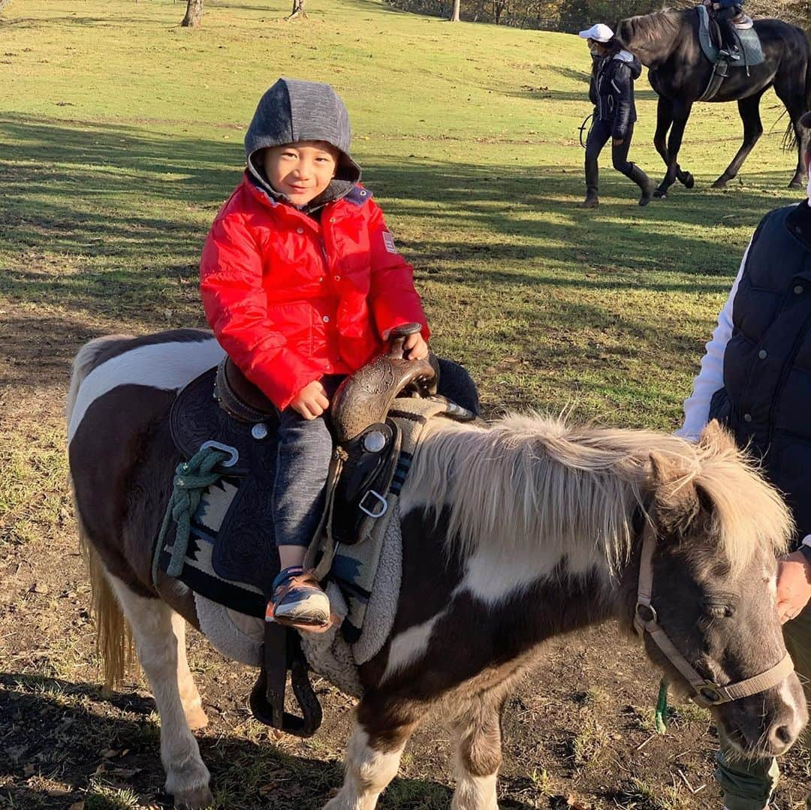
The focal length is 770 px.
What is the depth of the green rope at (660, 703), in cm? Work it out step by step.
Edge pixels: (661, 680), (661, 733)
True size ≈ 14.9 cm
Size in pixels = 733 − 680 = 53 px
Depth = focal length × true size ÷ size in pixels = 770 × 14.9 ÷ 53 = 216.5 cm
